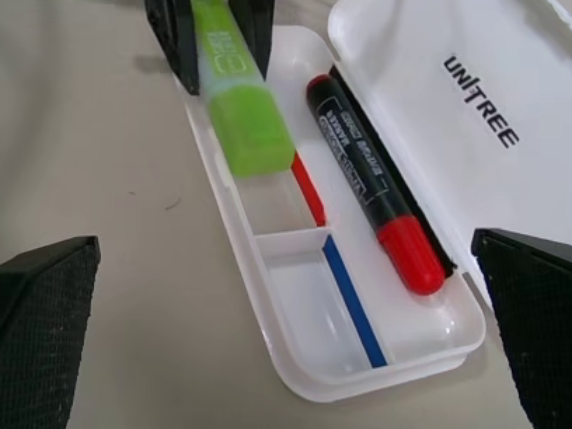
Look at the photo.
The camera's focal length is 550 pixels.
1. Find the true width of the red marker at pixel [400, 233].
About 1.8 cm.
2. Please compute the straight-line distance between the red marker at pixel [400, 233] and the green highlighter at pixel [247, 122].
About 8.3 cm.
3. Distance of the green highlighter from the lens?
About 21.8 cm.
4. Checking: how far is the red marker at pixel [400, 233] from my camera right now?
About 23.9 cm.
